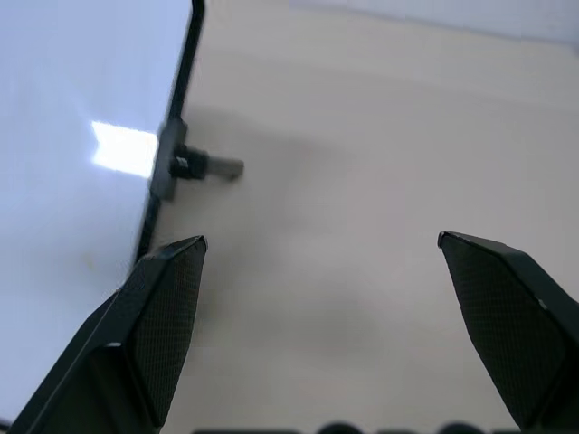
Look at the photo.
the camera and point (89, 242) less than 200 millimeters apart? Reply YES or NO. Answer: YES.
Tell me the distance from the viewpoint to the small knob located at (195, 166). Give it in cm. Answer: Around 16.0 centimeters.
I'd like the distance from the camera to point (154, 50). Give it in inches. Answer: Around 6.4 inches.
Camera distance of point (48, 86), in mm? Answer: Around 161 millimeters.
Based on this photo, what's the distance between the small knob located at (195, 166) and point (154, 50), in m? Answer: Around 0.058 meters.
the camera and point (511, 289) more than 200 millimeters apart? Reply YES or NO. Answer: NO.
